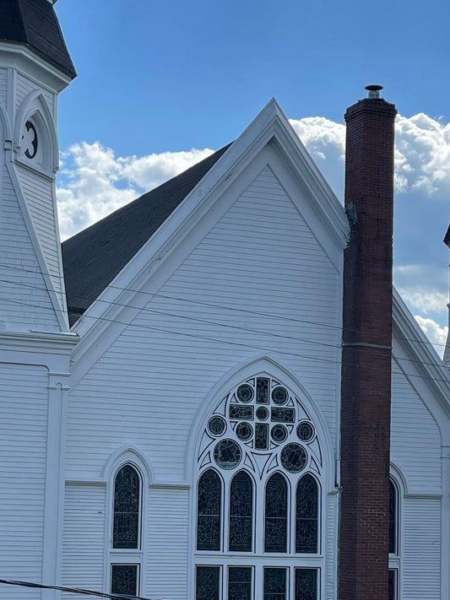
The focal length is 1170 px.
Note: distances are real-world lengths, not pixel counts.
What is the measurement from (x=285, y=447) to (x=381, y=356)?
2736 millimetres

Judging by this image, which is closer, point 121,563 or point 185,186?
point 121,563

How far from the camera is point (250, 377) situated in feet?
77.1

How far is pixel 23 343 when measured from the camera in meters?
20.8

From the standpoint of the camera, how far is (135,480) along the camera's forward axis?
72.6ft

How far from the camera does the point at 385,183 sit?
979 inches

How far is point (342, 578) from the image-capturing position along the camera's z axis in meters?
23.2

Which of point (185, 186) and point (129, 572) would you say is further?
point (185, 186)

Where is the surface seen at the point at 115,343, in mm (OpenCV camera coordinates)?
(-2081, 834, 22182)

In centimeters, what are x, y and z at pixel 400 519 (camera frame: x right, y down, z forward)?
(369, 460, 2437)

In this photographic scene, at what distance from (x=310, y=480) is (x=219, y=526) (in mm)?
2234

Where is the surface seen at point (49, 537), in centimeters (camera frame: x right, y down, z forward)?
(-311, 419, 2038)

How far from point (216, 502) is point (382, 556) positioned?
3543 mm

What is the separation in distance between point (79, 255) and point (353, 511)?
1126 cm

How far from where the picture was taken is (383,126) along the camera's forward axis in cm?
2495

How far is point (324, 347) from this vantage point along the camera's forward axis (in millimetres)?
24228

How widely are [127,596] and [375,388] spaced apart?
22.6 feet

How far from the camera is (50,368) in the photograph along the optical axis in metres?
20.9

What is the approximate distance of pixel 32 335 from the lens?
2078 centimetres

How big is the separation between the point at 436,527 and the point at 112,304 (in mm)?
8551
